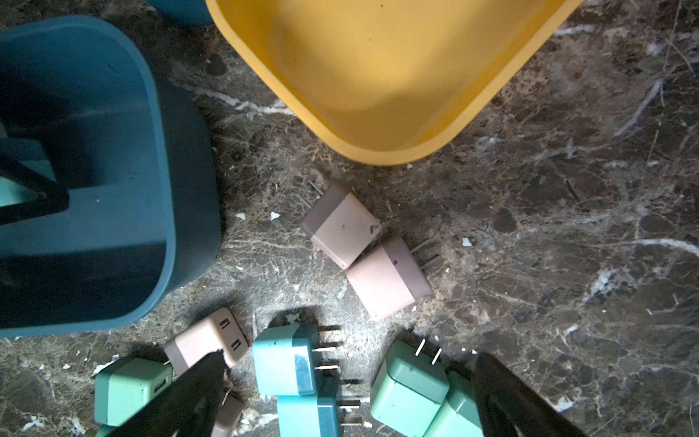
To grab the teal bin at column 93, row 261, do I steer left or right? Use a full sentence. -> In this image, the teal bin at column 93, row 261 sits on the gripper's left.
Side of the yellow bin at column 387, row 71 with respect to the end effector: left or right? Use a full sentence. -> Horizontally, the yellow bin at column 387, row 71 is offset from the gripper to the right.
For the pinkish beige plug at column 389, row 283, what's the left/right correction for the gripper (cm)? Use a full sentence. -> The lateral move that lines the hand up with the pinkish beige plug at column 389, row 283 is 2.8 cm right.
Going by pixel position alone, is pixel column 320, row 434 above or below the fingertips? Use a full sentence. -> In the photo, pixel column 320, row 434 is below the fingertips.
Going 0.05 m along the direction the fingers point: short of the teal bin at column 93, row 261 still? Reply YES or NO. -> YES
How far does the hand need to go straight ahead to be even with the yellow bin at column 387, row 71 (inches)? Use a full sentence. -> Only counting the approach direction, the yellow bin at column 387, row 71 is forward of the fingertip plane by 5.7 in.
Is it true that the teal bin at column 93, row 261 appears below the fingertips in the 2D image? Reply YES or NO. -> NO.
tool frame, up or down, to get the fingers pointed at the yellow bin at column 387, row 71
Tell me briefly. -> Go up.
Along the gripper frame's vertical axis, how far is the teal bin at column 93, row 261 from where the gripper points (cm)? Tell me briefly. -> Go 3.5 cm down.
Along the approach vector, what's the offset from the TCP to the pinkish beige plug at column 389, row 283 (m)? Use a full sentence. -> Along the gripper's pointing direction, the pinkish beige plug at column 389, row 283 lies ahead of the fingertips by 0.067 m.
